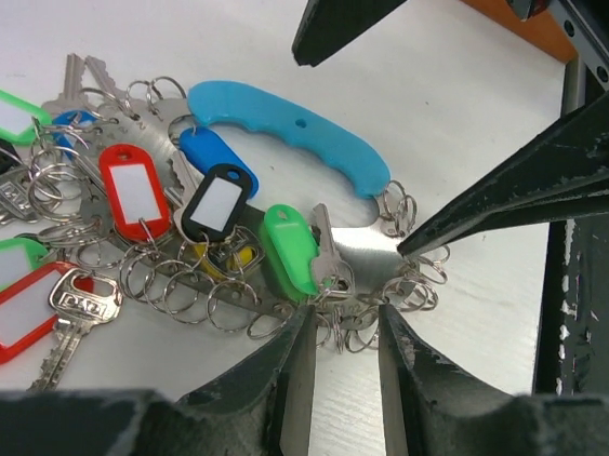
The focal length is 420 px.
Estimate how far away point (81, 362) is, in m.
0.158
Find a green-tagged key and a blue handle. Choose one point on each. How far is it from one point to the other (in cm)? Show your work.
Green-tagged key: pixel (23, 254), depth ~ 16.4 cm
Blue handle: pixel (214, 102), depth ~ 22.2 cm
Offset in the image plane ~ 9.9 cm
Depth offset = 22.2 - 16.4 = 5.8 cm
Straight-line distance = sqrt(offset in the image plane**2 + depth offset**2) = sqrt(9.9**2 + 5.8**2) = 11.5 cm
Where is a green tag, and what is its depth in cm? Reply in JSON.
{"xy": [17, 112], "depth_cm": 19.0}
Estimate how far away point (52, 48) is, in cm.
21.3
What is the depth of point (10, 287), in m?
0.156
